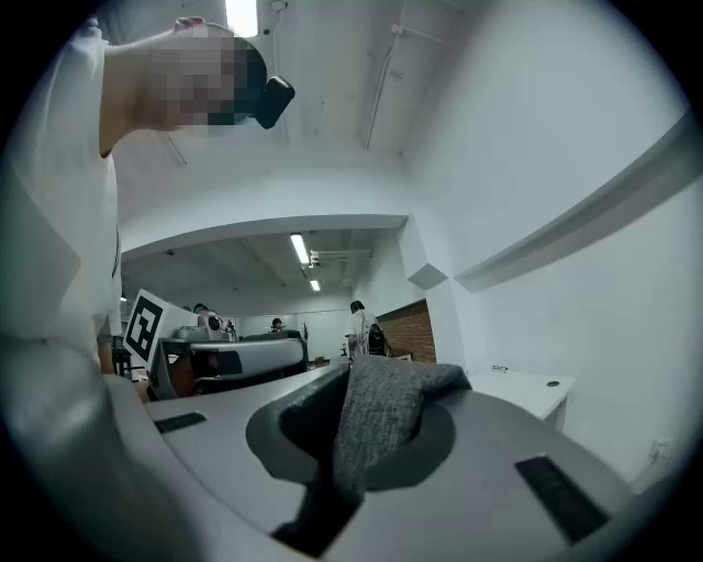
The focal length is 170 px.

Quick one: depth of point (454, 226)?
~1140 mm
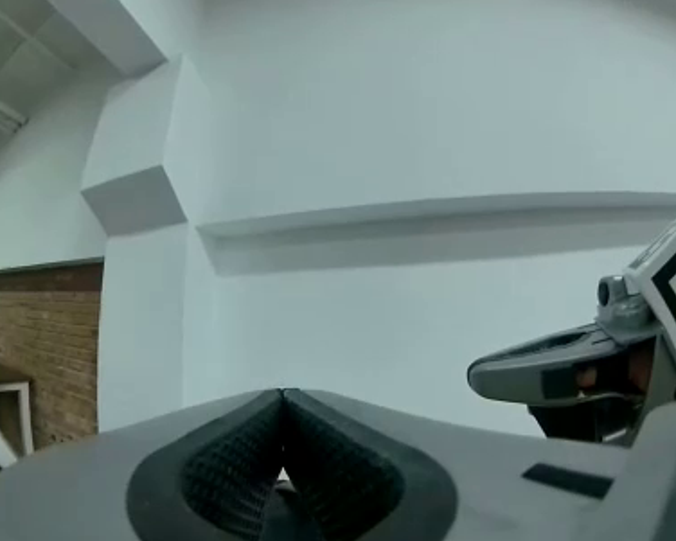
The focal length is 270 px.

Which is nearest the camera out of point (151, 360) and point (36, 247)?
point (151, 360)
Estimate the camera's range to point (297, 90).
~894 mm
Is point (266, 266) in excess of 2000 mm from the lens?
no
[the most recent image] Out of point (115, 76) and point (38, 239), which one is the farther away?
point (115, 76)
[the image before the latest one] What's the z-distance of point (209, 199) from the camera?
~1384 mm
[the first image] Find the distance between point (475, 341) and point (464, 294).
~389 mm
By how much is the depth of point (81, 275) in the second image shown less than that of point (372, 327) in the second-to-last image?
956 mm
